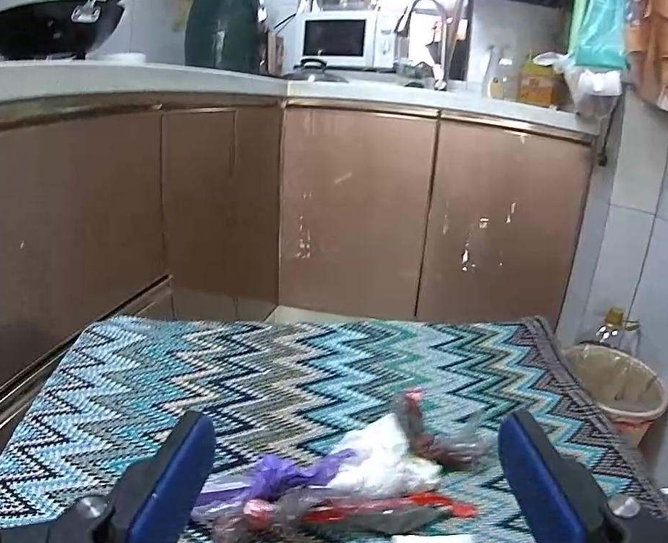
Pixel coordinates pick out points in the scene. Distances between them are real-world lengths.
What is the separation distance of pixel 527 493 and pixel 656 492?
1.112 ft

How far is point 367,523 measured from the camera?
0.886ft

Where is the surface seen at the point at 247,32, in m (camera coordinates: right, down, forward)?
(-0.273, -0.742, 1.226)

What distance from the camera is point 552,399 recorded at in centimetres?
42.0

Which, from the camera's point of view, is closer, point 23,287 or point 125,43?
point 23,287

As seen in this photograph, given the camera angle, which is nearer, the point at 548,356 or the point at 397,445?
the point at 397,445

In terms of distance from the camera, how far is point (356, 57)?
1611 mm

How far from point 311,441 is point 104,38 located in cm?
89.0

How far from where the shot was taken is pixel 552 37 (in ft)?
4.749

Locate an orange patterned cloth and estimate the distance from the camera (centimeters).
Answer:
(665, 17), 66.9 centimeters

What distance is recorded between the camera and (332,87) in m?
1.190

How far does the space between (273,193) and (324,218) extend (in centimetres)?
16.9

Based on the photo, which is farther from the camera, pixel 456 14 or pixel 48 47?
pixel 456 14

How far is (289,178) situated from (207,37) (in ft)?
1.738

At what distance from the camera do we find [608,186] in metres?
0.965

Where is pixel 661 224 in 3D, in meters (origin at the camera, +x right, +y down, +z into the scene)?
(0.800, -0.127, 0.879)

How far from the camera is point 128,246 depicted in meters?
0.677

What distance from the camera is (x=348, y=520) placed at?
27.0cm
